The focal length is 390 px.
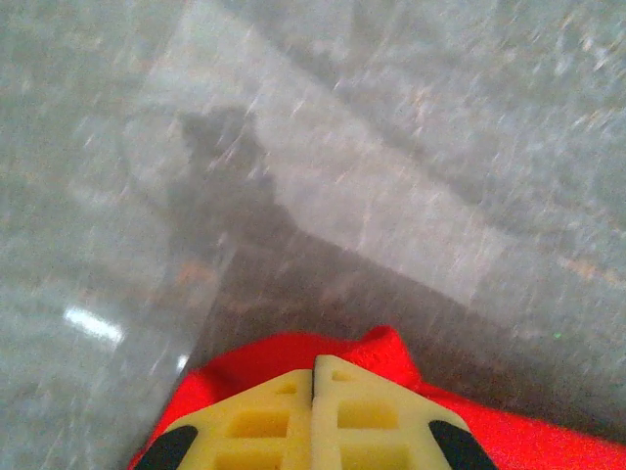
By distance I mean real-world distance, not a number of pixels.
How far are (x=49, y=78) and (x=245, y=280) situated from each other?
12.3 cm

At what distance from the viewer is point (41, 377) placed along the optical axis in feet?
0.616

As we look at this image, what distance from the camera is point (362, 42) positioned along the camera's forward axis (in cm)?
18.1

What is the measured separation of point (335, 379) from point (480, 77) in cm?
18.3

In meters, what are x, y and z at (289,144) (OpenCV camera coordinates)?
(-0.009, -0.044, 0.185)

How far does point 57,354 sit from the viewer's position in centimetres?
18.7

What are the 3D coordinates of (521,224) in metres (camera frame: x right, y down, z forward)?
(0.126, -0.007, 0.225)

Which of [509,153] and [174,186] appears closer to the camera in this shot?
[174,186]

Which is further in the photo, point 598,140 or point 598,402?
point 598,402

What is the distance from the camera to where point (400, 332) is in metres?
0.226

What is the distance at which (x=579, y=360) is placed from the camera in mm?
263

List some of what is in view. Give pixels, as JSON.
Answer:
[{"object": "red shirt", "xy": [391, 353]}]

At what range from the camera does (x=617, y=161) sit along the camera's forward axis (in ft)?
0.750

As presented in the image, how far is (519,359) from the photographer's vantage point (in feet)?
0.825

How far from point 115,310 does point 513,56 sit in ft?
0.786

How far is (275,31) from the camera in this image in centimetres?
17.2

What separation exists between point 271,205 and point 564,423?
268 mm

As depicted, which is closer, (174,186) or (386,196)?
(174,186)
